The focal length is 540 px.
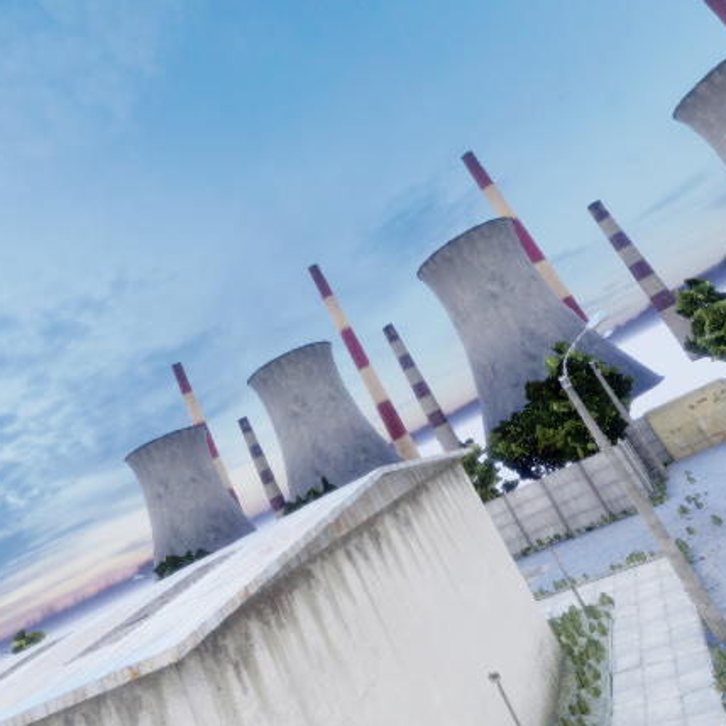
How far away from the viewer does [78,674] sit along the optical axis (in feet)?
32.6

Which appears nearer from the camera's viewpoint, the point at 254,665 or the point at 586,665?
the point at 254,665

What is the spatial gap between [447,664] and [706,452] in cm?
3396

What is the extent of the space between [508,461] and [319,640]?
3335 cm

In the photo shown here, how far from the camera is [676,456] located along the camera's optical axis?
42.6 metres

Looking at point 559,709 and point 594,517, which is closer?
point 559,709

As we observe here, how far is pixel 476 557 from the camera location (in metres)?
19.7

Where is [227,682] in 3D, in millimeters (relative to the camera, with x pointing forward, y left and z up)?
(9016, 2196, -5007)

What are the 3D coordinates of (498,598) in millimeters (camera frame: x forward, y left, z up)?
(19523, -4438, -7792)

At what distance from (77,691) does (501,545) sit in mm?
16897

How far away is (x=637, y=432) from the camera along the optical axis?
129ft

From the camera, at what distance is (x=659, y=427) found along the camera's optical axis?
4294 centimetres

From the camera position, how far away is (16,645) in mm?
64209

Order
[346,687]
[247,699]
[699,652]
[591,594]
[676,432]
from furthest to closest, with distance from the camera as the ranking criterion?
1. [676,432]
2. [591,594]
3. [699,652]
4. [346,687]
5. [247,699]

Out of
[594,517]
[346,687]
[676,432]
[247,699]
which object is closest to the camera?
[247,699]

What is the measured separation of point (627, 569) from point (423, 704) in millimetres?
17966

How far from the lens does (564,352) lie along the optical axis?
48.9m

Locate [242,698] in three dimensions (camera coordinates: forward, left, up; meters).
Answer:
(9.13, 1.97, -5.29)

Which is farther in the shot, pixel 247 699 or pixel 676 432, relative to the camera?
pixel 676 432

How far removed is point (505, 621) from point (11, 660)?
18.4m

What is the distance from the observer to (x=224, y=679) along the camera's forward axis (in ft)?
29.5

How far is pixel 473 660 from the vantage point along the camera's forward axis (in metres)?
16.0

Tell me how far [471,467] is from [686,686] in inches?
952
